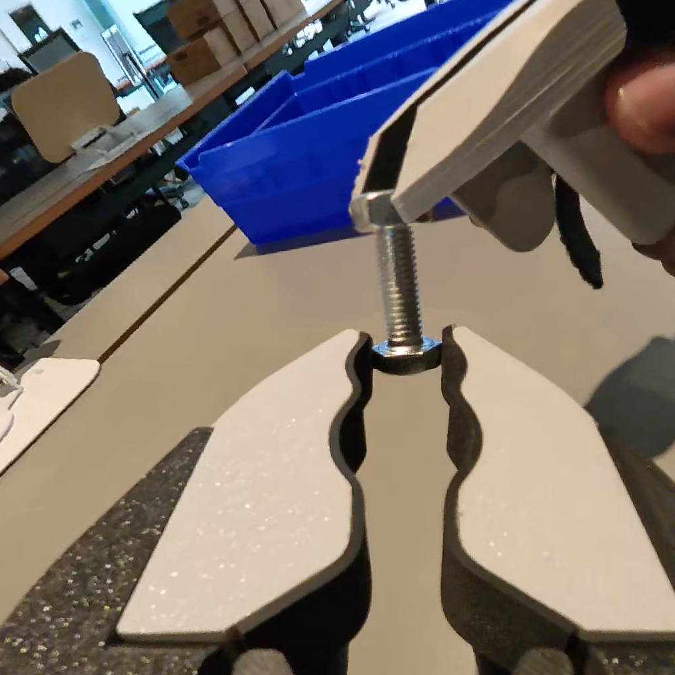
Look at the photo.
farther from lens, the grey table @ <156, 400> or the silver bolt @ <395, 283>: The grey table.
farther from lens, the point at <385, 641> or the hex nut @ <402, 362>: The point at <385, 641>.
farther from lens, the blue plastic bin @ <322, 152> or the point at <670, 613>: The blue plastic bin @ <322, 152>.
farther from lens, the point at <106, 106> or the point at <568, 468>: The point at <106, 106>.
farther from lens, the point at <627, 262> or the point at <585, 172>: The point at <627, 262>.
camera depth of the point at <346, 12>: 296.0 cm.
